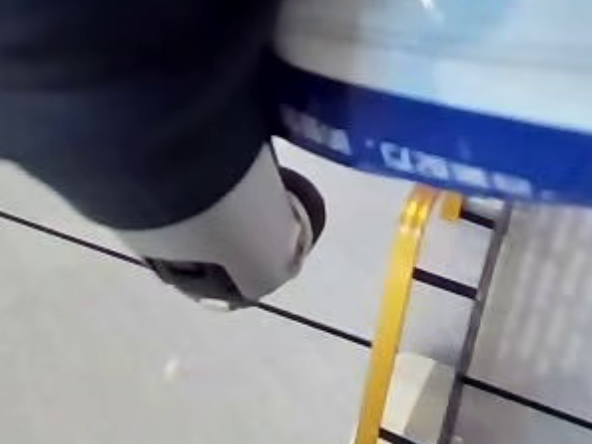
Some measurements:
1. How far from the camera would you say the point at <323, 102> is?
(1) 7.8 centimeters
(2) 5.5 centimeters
(1) 7.8 centimeters
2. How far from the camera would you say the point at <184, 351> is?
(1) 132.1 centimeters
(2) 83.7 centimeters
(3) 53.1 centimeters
(3) 53.1 centimeters
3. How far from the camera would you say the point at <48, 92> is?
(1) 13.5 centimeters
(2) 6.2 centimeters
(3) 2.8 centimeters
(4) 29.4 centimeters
(2) 6.2 centimeters
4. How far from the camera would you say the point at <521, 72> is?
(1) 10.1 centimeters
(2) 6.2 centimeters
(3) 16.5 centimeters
(2) 6.2 centimeters
